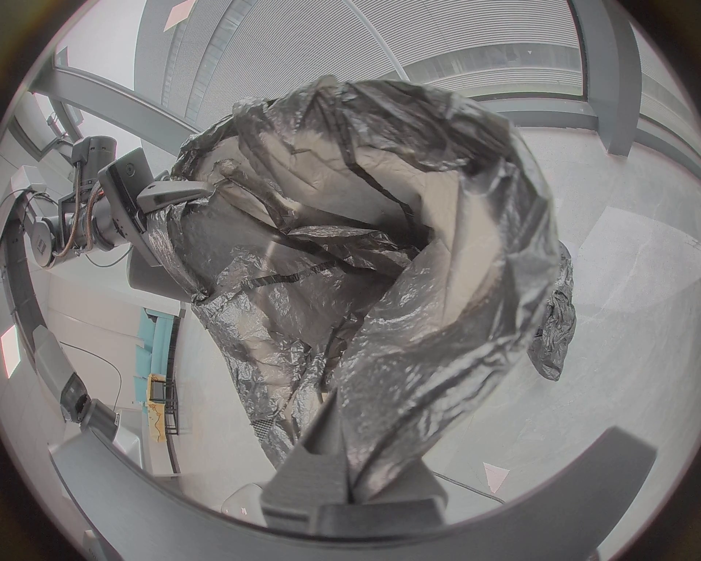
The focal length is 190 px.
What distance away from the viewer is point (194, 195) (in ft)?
0.370

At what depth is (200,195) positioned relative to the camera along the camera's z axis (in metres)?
0.114
